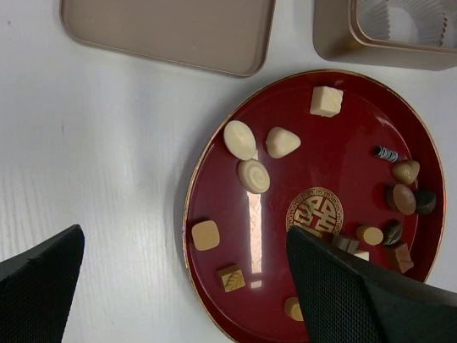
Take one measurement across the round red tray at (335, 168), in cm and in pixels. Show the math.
True size ~ 29.3 cm
Opposite edges: (196, 289), (424, 127)
Size in pixels = sqrt((424 - 196)**2 + (289 - 127)**2) = 280 px
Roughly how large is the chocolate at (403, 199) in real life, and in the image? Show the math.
True size ~ 3.6 cm
Opposite edges: (385, 190), (416, 206)
Size in pixels = sqrt((416 - 385)**2 + (206 - 190)**2) = 35 px
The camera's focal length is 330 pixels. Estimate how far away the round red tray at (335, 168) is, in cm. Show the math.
Distance = focal length * true size / size in pixels = 330 * 29.3 / 280 = 34.5 cm
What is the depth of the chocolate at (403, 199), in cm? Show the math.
Distance = focal length * true size / size in pixels = 330 * 3.6 / 35 = 33.9 cm
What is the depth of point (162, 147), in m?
0.31
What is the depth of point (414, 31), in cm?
35.1
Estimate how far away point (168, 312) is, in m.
0.33
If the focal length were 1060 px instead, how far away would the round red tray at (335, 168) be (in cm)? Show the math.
Distance = focal length * true size / size in pixels = 1060 * 29.3 / 280 = 110.9 cm
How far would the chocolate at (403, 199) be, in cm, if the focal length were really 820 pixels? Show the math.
Distance = focal length * true size / size in pixels = 820 * 3.6 / 35 = 84.3 cm
